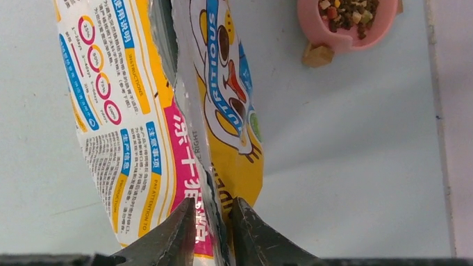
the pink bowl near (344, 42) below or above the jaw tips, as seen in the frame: Above.
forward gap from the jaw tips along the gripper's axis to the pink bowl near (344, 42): 27.2 cm.
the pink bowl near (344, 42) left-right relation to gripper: Right.
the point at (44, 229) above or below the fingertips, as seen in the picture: Below.
